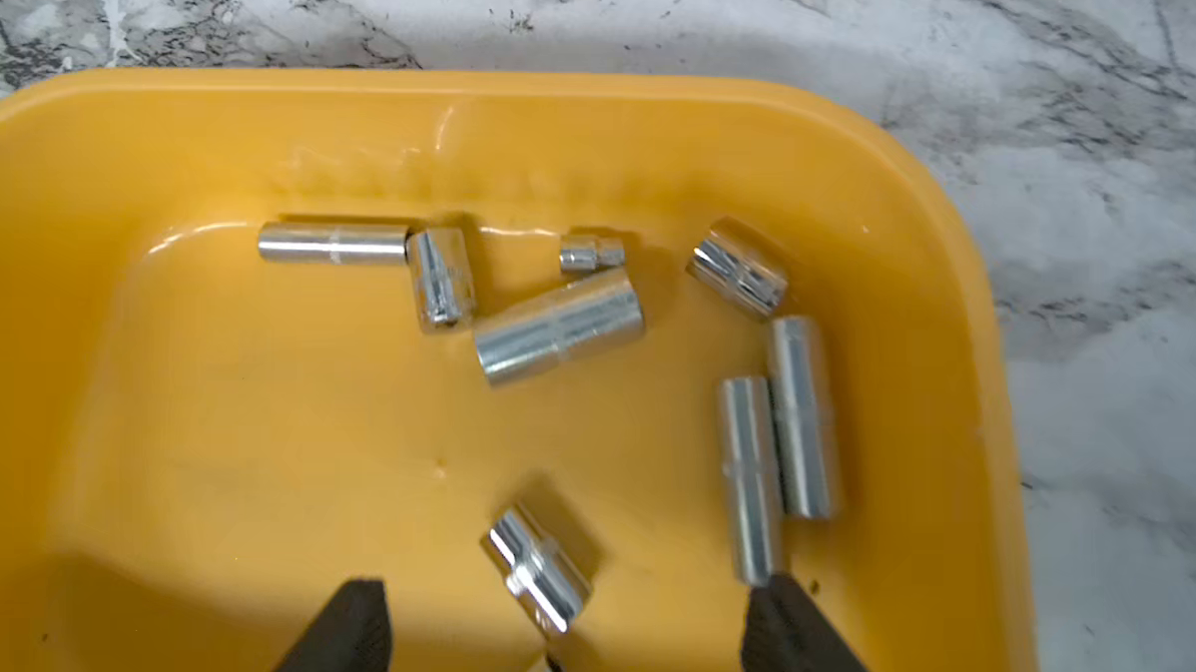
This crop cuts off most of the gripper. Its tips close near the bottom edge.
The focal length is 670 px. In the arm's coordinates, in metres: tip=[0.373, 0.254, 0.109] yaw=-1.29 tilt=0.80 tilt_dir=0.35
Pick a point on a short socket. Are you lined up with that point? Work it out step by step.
Short socket: at (441, 267)
Going straight down, the gripper lands at: (596, 562)
Error right in the image ≈ -0.043 m
Error up in the image ≈ 0.073 m
Image right, in the arm's axes = (cos(yaw), sin(yaw)) = (cos(-1.29), sin(-1.29)) = (0.277, -0.961)
Image up, in the arm's axes = (-sin(yaw), cos(yaw)) = (0.961, 0.277)
Move = error right × image right + error up × image up = -0.043 × (0.277, -0.961) + 0.073 × (0.961, 0.277) = (0.058, 0.062) m
New position = tip + move = (0.373, 0.254) + (0.058, 0.062) = (0.431, 0.316) m
Length of the move = √(0.058² + 0.062²) = 0.085 m
Lined up (within 0.02 m)? 0.085 ≥ 0.02, so no
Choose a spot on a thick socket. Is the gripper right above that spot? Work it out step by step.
Thick socket: at (581, 317)
Going straight down, the gripper lands at: (596, 562)
Error right in the image ≈ -0.004 m
Error up in the image ≈ 0.059 m
Image right, in the arm's axes = (cos(yaw), sin(yaw)) = (cos(-1.29), sin(-1.29)) = (0.277, -0.961)
Image up, in the arm's axes = (-sin(yaw), cos(yaw)) = (0.961, 0.277)
Move = error right × image right + error up × image up = -0.004 × (0.277, -0.961) + 0.059 × (0.961, 0.277) = (0.056, 0.020) m
New position = tip + move = (0.373, 0.254) + (0.056, 0.020) = (0.429, 0.274) m
Length of the move = √(0.056² + 0.020²) = 0.059 m
Lined up (within 0.02 m)? 0.059 ≥ 0.02, so no
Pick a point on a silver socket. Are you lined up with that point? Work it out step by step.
Silver socket: at (754, 501)
Going straight down, the gripper lands at: (596, 562)
Error right in the image ≈ 0.041 m
Error up in the image ≈ 0.016 m
Image right, in the arm's axes = (cos(yaw), sin(yaw)) = (cos(-1.29), sin(-1.29)) = (0.277, -0.961)
Image up, in the arm's axes = (-sin(yaw), cos(yaw)) = (0.961, 0.277)
Move = error right × image right + error up × image up = 0.041 × (0.277, -0.961) + 0.016 × (0.961, 0.277) = (0.027, -0.035) m
New position = tip + move = (0.373, 0.254) + (0.027, -0.035) = (0.400, 0.219) m
Length of the move = √(0.027² + (-0.035)²) = 0.044 m
Lined up (within 0.02 m)? 0.044 ≥ 0.02, so no
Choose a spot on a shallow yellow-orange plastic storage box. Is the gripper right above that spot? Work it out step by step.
Shallow yellow-orange plastic storage box: at (133, 430)
Going straight down, the gripper lands at: (596, 562)
Error right in the image ≈ -0.137 m
Error up in the image ≈ 0.032 m
Image right, in the arm's axes = (cos(yaw), sin(yaw)) = (cos(-1.29), sin(-1.29)) = (0.277, -0.961)
Image up, in the arm's axes = (-sin(yaw), cos(yaw)) = (0.961, 0.277)
Move = error right × image right + error up × image up = -0.137 × (0.277, -0.961) + 0.032 × (0.961, 0.277) = (-0.007, 0.141) m
New position = tip + move = (0.373, 0.254) + (-0.007, 0.141) = (0.366, 0.395) m
Length of the move = √((-0.007)² + 0.141²) = 0.141 m
Lined up (within 0.02 m)? 0.141 ≥ 0.02, so no
